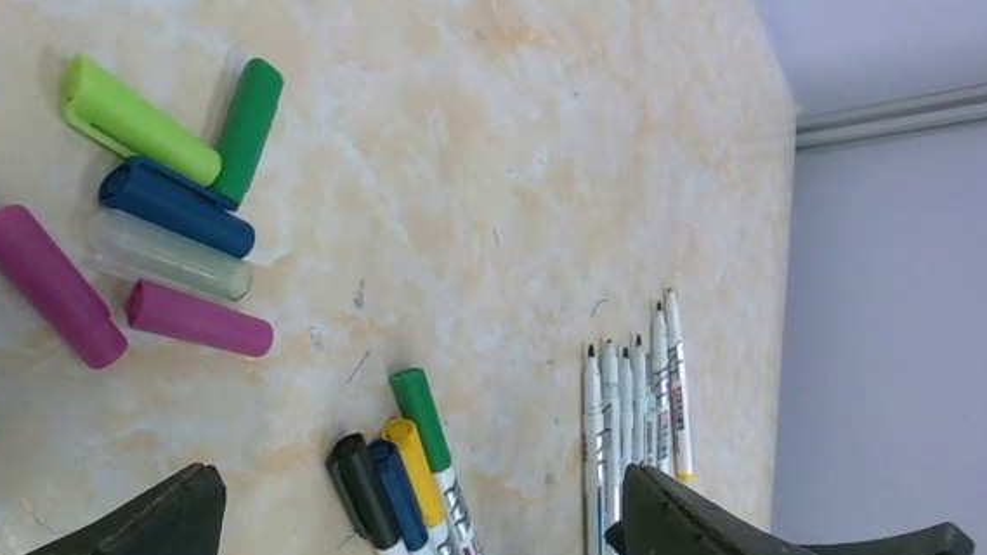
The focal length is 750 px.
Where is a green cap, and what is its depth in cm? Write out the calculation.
Location: (410, 382)
Edges: (404, 369), (438, 470)
Span in pixels = √((438 - 404)² + (470 - 369)²) = 107 px
True span ≈ 4.0 cm
Distance from the camera = focal length × true span / span in pixels = 750 × 4.0 / 107 = 28.0 cm
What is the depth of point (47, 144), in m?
0.171
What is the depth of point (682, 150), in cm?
50.1
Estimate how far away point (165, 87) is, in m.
0.194
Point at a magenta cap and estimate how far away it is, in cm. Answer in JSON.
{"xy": [11, 238], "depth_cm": 15.6}
